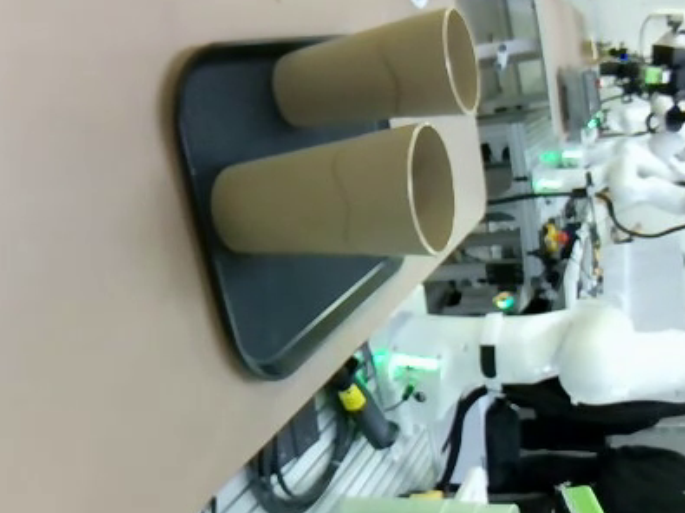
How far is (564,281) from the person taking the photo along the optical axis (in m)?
2.386

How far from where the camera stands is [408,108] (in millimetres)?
472

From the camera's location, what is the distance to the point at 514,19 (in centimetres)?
350.0

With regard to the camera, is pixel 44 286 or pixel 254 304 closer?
pixel 44 286

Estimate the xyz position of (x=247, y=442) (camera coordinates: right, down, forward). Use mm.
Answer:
(-74, 143, 468)

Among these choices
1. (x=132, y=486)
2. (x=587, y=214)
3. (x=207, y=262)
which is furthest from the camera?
(x=587, y=214)

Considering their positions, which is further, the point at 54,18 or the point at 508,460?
the point at 508,460

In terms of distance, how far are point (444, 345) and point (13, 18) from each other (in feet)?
2.685

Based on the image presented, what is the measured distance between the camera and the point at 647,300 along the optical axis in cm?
230.2

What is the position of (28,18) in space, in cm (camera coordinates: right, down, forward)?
(-17.4, -13.4, 30.5)

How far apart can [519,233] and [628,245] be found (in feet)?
1.575

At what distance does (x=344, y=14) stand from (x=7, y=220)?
454 mm

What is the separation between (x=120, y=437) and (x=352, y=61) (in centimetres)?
31.9

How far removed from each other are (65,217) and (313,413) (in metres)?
0.533

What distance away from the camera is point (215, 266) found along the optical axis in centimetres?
43.3

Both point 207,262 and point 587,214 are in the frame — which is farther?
point 587,214

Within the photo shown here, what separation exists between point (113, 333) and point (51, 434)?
0.241ft

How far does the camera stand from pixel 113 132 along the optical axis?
0.364 metres

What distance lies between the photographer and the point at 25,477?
0.960 ft

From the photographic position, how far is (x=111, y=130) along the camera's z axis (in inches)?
14.29

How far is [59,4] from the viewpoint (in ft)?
1.063

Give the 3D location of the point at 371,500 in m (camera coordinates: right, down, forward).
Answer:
(0.043, 0.357, 0.879)

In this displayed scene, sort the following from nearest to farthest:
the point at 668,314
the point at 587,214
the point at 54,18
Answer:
1. the point at 54,18
2. the point at 668,314
3. the point at 587,214
